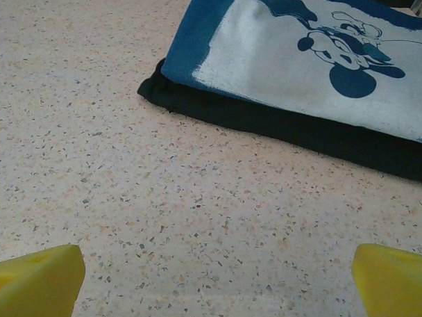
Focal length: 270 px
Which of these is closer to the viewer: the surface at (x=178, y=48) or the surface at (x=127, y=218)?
The surface at (x=127, y=218)
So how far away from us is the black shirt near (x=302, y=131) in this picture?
8.1 inches
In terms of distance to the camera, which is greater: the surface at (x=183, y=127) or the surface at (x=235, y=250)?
The surface at (x=183, y=127)
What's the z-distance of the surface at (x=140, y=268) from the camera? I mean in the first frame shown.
6.1 inches
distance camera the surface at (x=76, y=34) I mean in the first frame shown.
12.1 inches
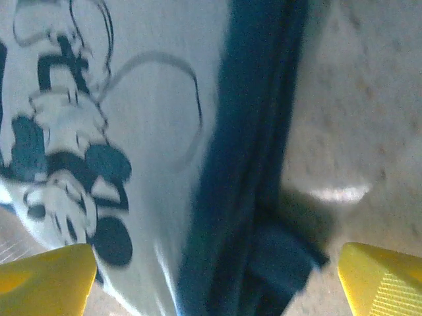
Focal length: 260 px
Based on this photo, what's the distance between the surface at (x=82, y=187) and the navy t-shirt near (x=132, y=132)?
1.9 inches
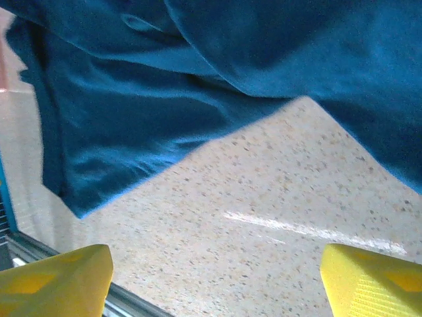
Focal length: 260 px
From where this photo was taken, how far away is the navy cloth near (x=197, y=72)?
8.3 inches
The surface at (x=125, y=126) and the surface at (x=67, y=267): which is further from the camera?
The surface at (x=125, y=126)
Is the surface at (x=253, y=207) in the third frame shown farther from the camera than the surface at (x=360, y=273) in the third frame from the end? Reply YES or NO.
YES
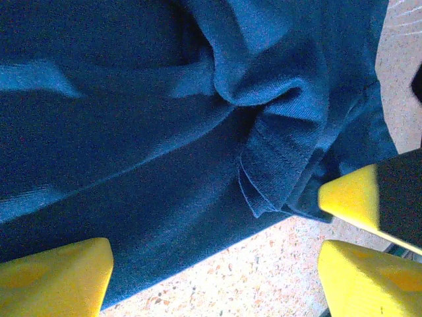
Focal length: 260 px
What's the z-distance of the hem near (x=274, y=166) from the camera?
4.6 inches
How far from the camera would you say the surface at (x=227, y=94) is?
4.5 inches
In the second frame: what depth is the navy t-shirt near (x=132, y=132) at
3.8 inches
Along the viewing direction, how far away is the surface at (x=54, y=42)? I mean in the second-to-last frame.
13.6 inches
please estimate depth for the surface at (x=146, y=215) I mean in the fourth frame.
4.4 inches
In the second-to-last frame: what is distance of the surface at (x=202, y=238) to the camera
10.7 inches
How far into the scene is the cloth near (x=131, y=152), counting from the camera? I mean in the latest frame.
4.1 inches
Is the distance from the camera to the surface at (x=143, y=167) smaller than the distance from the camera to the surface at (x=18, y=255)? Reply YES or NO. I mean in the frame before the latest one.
YES
